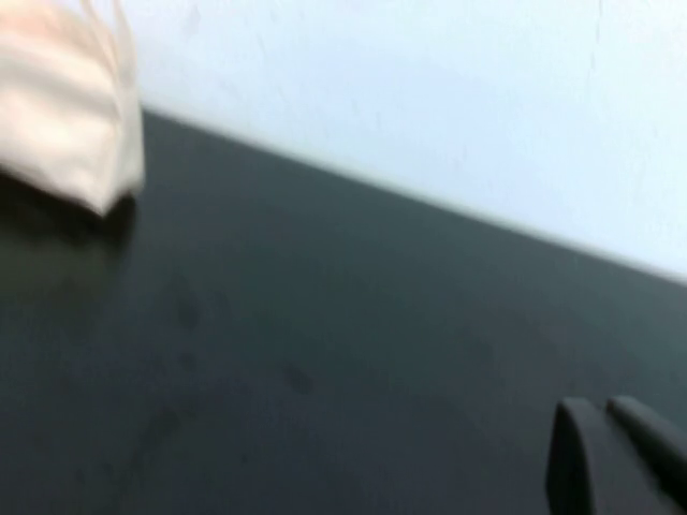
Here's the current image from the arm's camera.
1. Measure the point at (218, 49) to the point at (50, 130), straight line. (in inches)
8.7 inches
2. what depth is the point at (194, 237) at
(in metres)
0.409 metres
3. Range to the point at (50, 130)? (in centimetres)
40.6 centimetres
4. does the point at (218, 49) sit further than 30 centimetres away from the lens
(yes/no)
yes
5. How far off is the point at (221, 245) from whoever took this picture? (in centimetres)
41.2 centimetres
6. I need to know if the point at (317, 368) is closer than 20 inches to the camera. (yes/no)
yes
